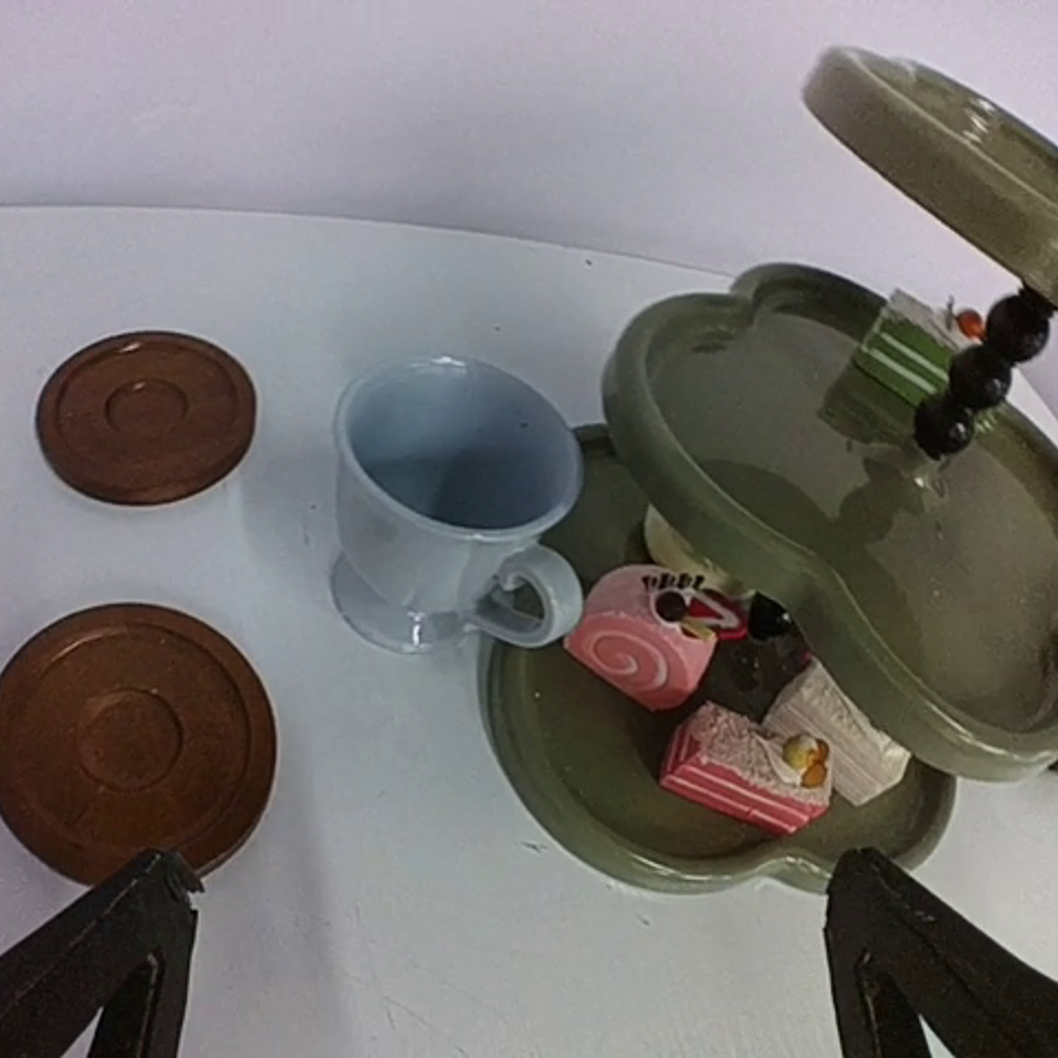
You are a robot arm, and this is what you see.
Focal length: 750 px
The real-world length of the cup comes to approximately twelve centimetres.
The cup has a width of eight centimetres.
From the look of it, the cup is thirty-one centimetres from the camera.
